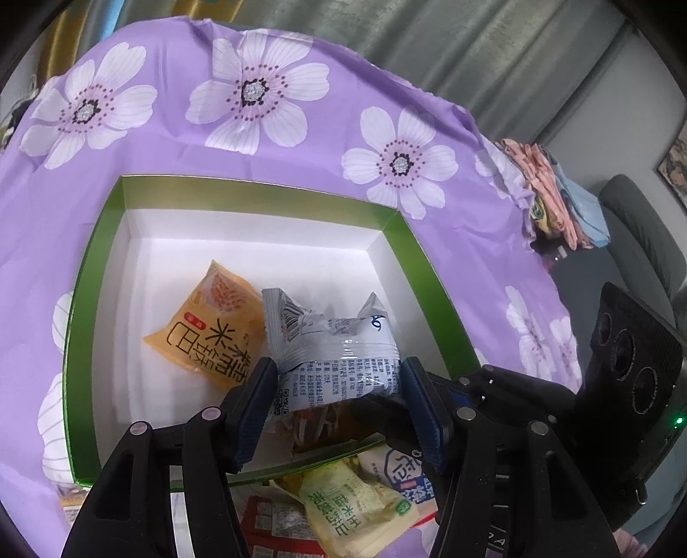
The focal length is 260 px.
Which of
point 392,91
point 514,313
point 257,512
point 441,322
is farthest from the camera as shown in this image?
point 514,313

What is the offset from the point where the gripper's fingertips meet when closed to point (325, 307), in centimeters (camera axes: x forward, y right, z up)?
(11.0, -1.4, 2.1)

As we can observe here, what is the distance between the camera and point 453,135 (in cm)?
43.3

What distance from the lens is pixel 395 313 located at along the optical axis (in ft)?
0.901

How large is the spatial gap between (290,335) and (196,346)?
7.6 cm

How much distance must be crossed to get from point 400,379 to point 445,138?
1.687 feet

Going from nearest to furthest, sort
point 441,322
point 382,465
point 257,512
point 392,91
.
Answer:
point 257,512
point 382,465
point 441,322
point 392,91

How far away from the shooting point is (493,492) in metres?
0.042

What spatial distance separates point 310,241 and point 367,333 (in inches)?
7.10

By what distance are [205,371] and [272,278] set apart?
4.37 inches

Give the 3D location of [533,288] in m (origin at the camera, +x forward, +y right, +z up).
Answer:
(0.604, 0.544, 0.013)

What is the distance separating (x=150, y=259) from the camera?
0.181 metres

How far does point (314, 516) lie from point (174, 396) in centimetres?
11.5

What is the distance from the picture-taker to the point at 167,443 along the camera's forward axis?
62mm

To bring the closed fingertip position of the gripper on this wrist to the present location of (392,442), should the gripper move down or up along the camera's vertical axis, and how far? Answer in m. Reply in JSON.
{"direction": "down", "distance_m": 0.030}

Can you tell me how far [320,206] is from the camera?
0.760 ft

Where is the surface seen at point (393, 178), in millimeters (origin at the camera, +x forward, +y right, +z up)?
(452, 96, 212)

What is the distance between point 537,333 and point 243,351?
1.932 feet

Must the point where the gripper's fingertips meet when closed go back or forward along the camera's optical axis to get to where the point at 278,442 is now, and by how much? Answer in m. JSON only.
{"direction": "forward", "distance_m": 0.021}

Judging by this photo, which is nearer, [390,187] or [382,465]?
[382,465]

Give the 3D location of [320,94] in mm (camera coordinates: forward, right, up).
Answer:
(334, -34, 317)

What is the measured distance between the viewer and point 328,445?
0.124 m

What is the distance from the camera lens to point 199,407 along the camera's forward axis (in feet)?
0.478

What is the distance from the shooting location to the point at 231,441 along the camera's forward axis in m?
0.067

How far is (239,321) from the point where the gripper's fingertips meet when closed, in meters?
0.073

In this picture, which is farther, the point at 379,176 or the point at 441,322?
the point at 379,176

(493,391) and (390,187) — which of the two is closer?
(493,391)
